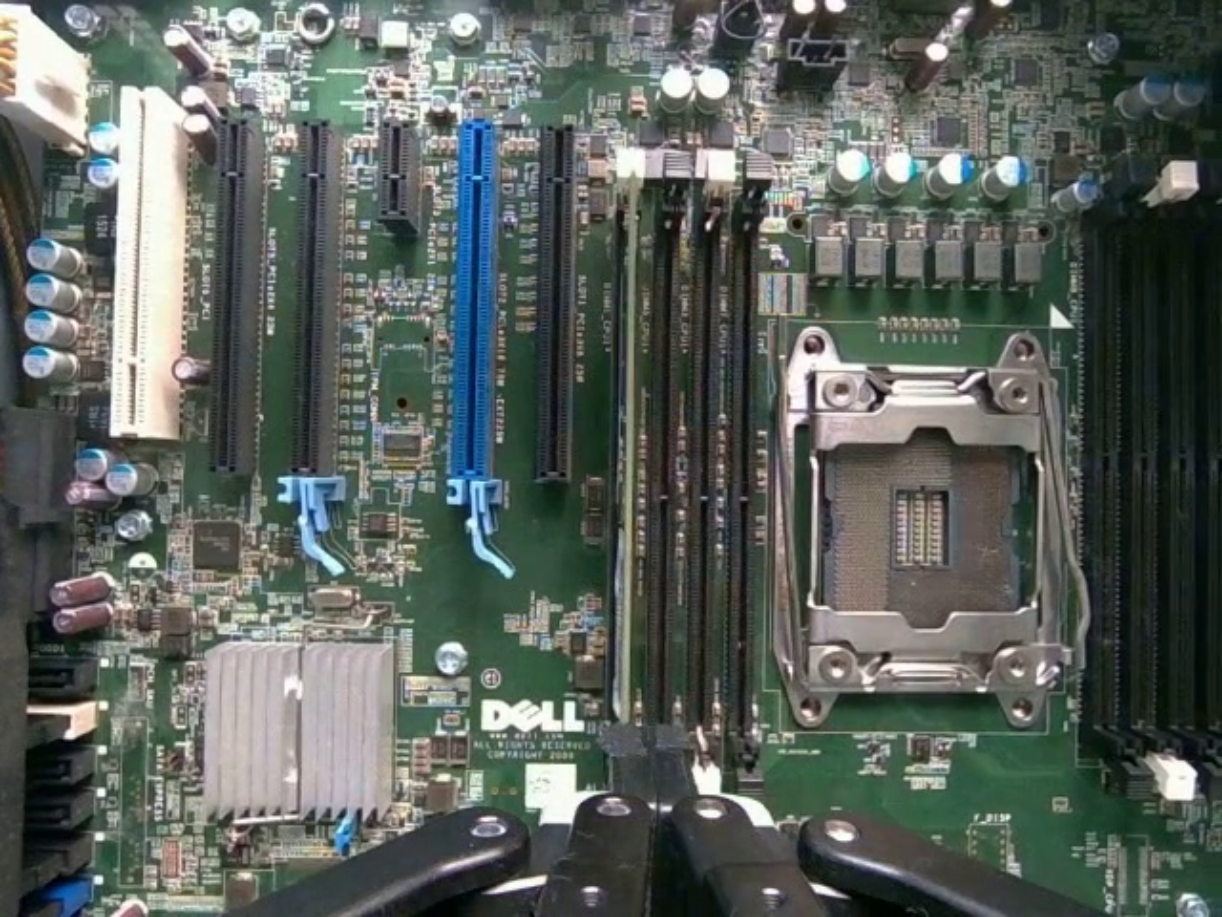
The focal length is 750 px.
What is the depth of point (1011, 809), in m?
0.197
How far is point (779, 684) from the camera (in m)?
0.196
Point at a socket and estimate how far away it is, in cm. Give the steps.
Position in the image: (927, 505)
Edge pixels: (921, 367), (921, 692)
Apparent size = 692 − 367 = 325 px
Real size ≈ 8.4 cm
Distance = focal length × real size / apparent size = 750 × 8.4 / 325 = 19.4 cm
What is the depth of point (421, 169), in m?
0.198
